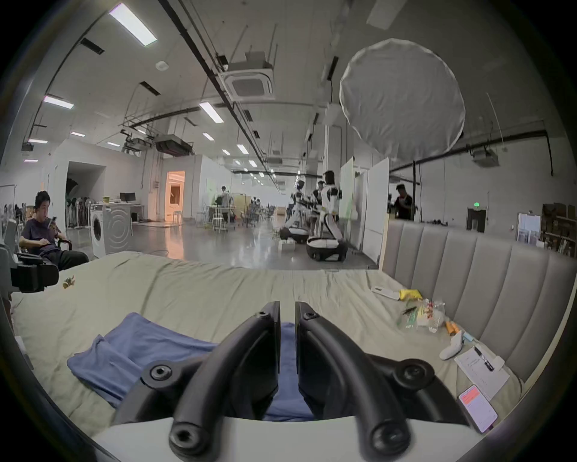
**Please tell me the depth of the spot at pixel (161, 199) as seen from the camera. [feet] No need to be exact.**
20 ft

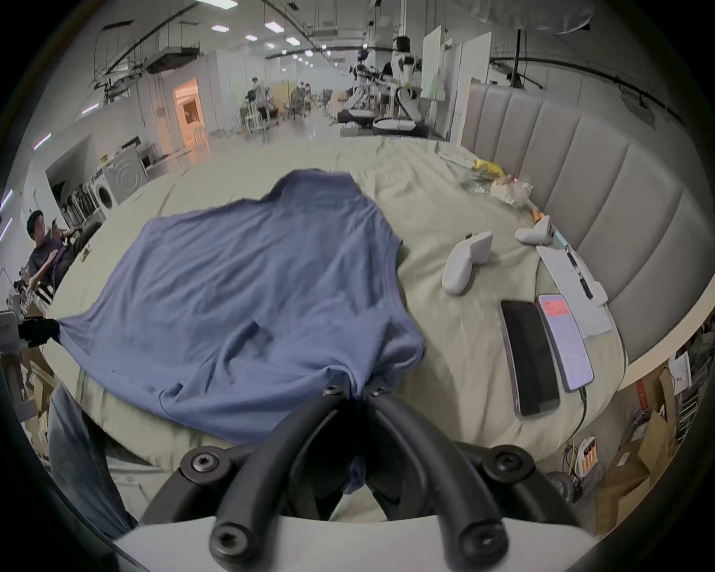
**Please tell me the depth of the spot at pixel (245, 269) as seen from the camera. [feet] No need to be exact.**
1 ft

